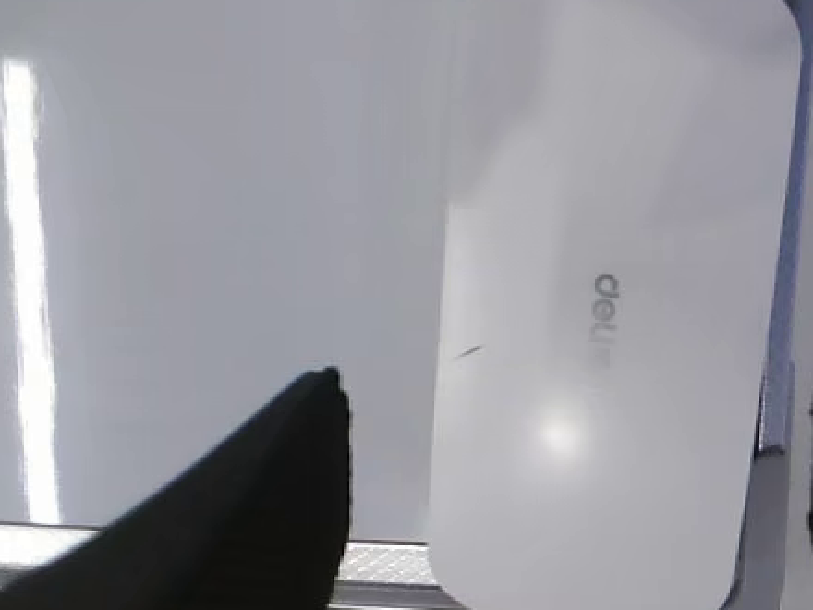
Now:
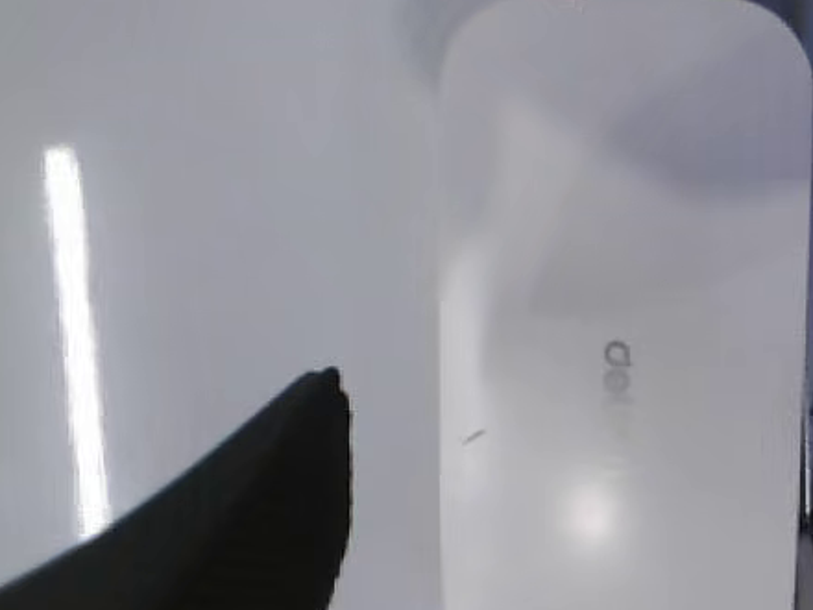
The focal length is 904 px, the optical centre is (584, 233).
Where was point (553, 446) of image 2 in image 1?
[540, 367]
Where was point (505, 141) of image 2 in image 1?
[517, 87]
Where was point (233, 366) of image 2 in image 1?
[242, 277]
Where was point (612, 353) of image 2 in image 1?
[602, 285]
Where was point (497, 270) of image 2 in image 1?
[502, 205]
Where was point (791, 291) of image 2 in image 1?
[765, 243]
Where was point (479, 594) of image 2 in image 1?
[462, 494]
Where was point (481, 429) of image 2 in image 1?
[476, 347]
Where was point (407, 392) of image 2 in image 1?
[403, 312]
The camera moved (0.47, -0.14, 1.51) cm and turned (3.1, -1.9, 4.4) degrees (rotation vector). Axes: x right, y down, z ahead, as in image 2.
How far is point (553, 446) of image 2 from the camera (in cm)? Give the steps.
In image 1: (540, 367)
Lens distortion: small
Without the rotation = (540, 367) rotated by (-3.1, 1.9, -4.4) degrees = (582, 419)
Disparity in x = 582 - 553 = 29 px
Pixels from centre = 582 - 584 = -2 px
Depth = (focal length * move right - pixels from centre * move ahead) / disparity = (904 * 0.47 - (-2) * 1.51) / 29 = (424.88 - (-3.02)) / 29 = 427.9 / 29 = 14.8 cm
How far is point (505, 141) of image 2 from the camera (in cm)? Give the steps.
In image 1: (517, 87)
Lens distortion: small
Without the rotation = (517, 87) rotated by (-3.1, 1.9, -4.4) degrees = (538, 141)
Disparity in x = 538 - 505 = 33 px
Pixels from centre = 538 - 584 = -46 px
Depth = (focal length * move right - pixels from centre * move ahead) / disparity = (904 * 0.47 - (-46) * 1.51) / 33 = (424.88 - (-69.46)) / 33 = 494.34 / 33 = 15.0 cm
